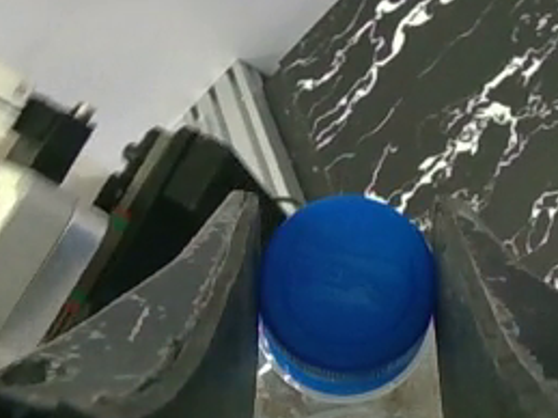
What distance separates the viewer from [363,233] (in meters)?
0.141

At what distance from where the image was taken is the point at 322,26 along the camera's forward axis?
79.0 centimetres

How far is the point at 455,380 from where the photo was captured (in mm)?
118

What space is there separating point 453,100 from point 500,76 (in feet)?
0.144

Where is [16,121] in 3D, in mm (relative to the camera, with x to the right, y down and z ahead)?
(-59, -20, 197)

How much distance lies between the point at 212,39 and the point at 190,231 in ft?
2.024

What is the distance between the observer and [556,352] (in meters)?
0.079

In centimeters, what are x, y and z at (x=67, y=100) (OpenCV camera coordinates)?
(-21.0, -11.1, 86.4)

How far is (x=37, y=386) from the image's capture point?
73mm

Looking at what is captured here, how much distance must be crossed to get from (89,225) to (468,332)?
11.6cm

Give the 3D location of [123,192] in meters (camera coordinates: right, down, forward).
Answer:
(-0.045, -0.005, 0.252)

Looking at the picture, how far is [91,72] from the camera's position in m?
0.845

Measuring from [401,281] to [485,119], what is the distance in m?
0.491

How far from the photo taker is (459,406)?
0.114 meters

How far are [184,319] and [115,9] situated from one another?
74.7 cm

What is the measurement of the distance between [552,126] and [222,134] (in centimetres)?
37.4

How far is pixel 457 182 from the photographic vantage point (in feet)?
1.987

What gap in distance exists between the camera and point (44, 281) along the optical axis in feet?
0.638
